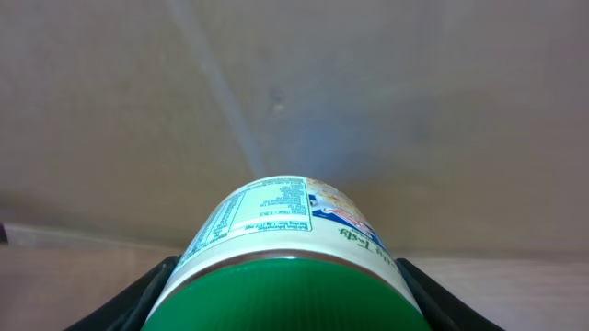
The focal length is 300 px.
Can you tell how far the spot at pixel (462, 52) is from the camera?
Options: 173 mm | 91 mm
173 mm
How much extra distance from the camera does the spot at pixel (549, 213) have compared with the spot at pixel (202, 286)?
Options: 210 mm | 128 mm
210 mm
how much farther is the spot at pixel (439, 168) compared to the spot at pixel (211, 42)
Options: 13 mm | 58 mm | 27 mm
58 mm
How much farther from the camera is the spot at pixel (222, 198) than the spot at pixel (395, 89)?
Options: 140 mm | 285 mm | 578 mm | 69 mm
140 mm
